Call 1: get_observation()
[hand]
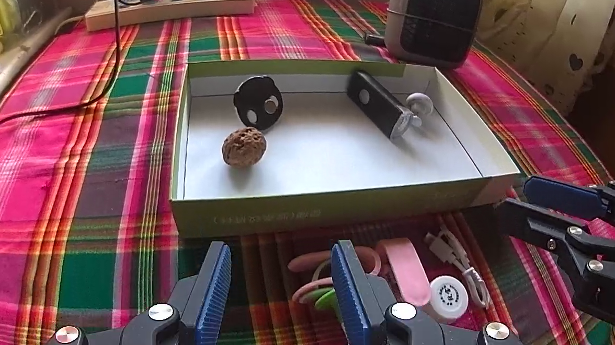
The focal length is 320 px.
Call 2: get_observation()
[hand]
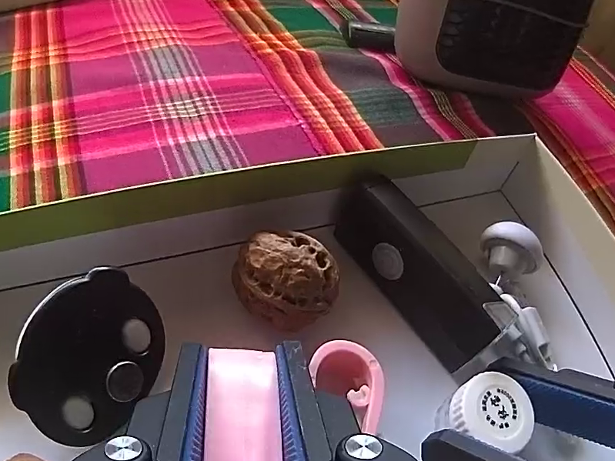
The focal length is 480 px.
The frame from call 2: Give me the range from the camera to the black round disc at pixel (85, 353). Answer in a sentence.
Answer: The black round disc at pixel (85, 353) sits 10.9 centimetres from the camera.
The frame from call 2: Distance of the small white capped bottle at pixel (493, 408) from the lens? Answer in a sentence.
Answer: The scene depth at the small white capped bottle at pixel (493, 408) is 11.5 centimetres.
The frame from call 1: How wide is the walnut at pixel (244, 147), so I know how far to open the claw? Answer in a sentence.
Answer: The walnut at pixel (244, 147) is roughly 3.1 centimetres across.
